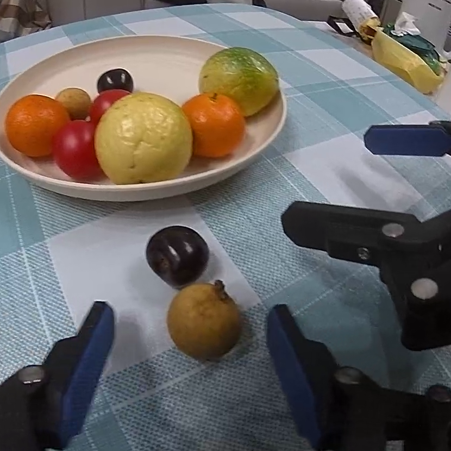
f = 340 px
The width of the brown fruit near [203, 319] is 0.025 meters.
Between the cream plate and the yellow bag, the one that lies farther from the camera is the yellow bag.
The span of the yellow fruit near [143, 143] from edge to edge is 0.045 meters.
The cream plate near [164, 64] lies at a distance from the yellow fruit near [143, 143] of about 0.159 meters.
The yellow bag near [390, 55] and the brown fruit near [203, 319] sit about 0.652 meters from each other.
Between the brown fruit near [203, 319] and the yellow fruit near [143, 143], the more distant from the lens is the yellow fruit.
